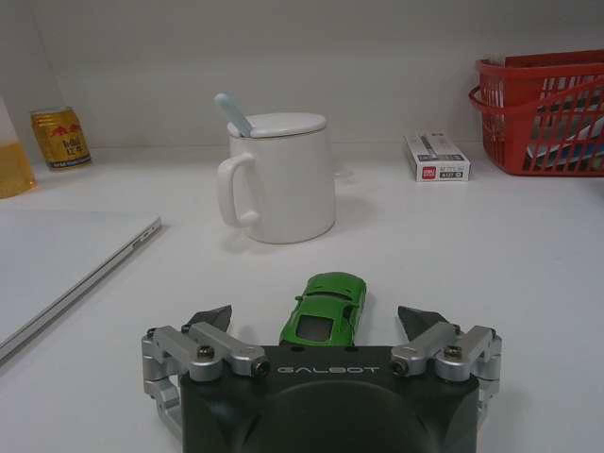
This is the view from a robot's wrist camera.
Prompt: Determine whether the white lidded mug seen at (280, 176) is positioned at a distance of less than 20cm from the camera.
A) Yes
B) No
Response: B

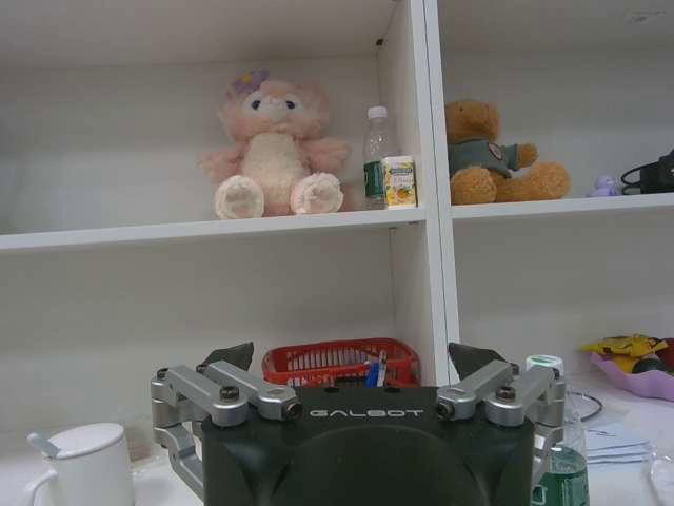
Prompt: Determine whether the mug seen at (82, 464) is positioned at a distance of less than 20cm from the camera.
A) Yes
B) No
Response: B

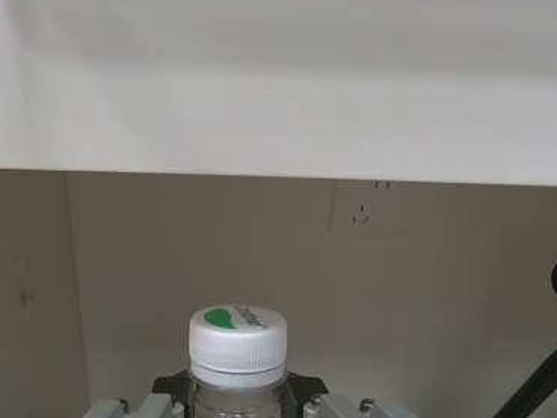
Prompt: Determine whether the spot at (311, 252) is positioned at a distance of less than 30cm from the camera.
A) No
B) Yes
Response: A

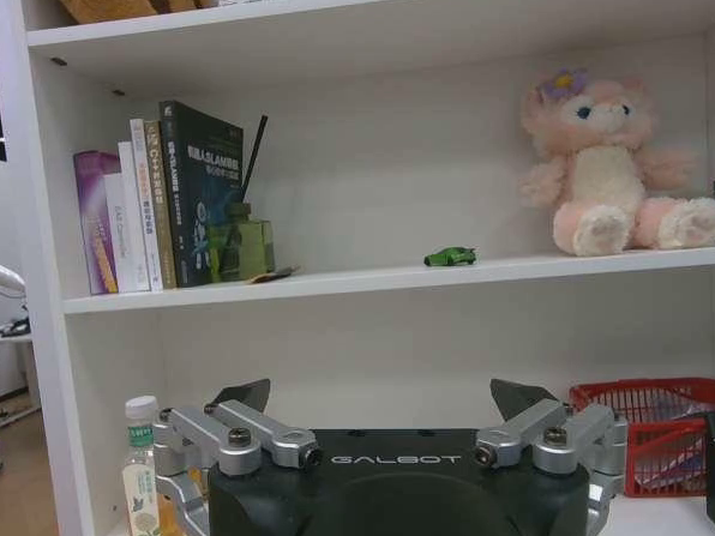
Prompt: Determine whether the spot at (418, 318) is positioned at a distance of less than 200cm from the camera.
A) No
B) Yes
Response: B

